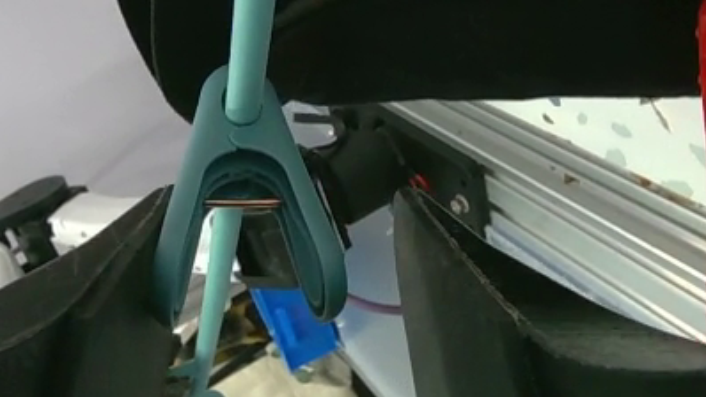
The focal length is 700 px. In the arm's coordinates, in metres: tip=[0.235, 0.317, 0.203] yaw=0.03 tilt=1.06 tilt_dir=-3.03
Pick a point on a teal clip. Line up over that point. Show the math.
Teal clip: at (242, 163)
Where the gripper would land: (614, 37)
Gap right in the image ≈ 0.004 m
Gap up in the image ≈ 0.027 m, after correcting for the viewing angle (in raw pixels, the point is below the landing spot)
Image right, in the arm's axes = (cos(yaw), sin(yaw)) = (cos(0.03), sin(0.03)) = (1.000, 0.030)
Image up, in the arm's axes = (-sin(yaw), cos(yaw)) = (-0.030, 1.000)
Move = gap right × image right + gap up × image up = 0.004 × (1.000, 0.030) + 0.027 × (-0.030, 1.000) = (0.003, 0.027) m
New position = tip + move = (0.235, 0.317) + (0.003, 0.027) = (0.238, 0.344) m
Distance to move = √(0.003² + 0.027²) = 0.027 m
Lined up already (within 0.02 m)? 0.027 ≥ 0.02, so no
